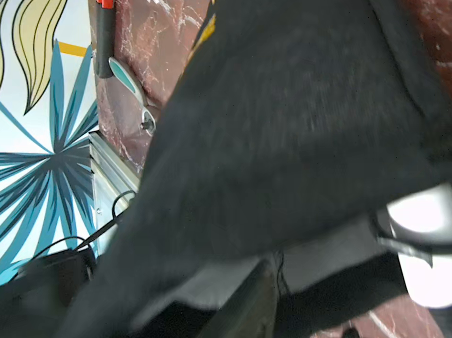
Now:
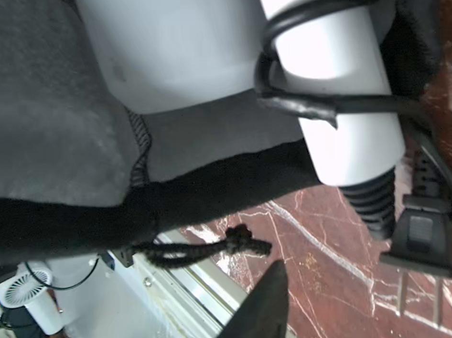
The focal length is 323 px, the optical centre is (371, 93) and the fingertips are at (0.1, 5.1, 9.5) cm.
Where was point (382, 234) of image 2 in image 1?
out of view
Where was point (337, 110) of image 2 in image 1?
[431, 253]
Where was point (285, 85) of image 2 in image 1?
[393, 230]
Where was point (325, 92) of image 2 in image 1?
[424, 241]
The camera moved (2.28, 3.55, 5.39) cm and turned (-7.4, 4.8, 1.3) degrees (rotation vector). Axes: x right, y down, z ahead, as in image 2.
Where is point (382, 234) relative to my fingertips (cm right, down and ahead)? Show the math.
In image 1: out of view, so can't triangulate
Estimated depth: about 12.2 cm
Right of the camera: about 0.5 cm
Down from the camera: about 5.0 cm
Offset = (right, down, depth) - fingertips = (0.5, 5.0, 12.2) - (0.1, 5.1, 9.5) = (0.4, -0.1, 2.7) cm
Between the fingers? no
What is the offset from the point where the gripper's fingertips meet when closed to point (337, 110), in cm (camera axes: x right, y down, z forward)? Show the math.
In image 1: (431, 253)
Lens distortion: small, but non-square pixels can throw off triangulation
Estimated depth: about 9.4 cm
Right of the camera = (x - centre x) * depth / focal length = (337 - 371) * 9.4 / 323 = -1.0 cm
Down from the camera = (y - centre y) * depth / focal length = (110 - 93) * 9.4 / 323 = 0.5 cm
Offset = (right, down, depth) - fingertips = (-1.0, 0.5, 9.4) - (0.1, 5.1, 9.5) = (-1.1, -4.6, -0.1) cm
Between the fingers? no
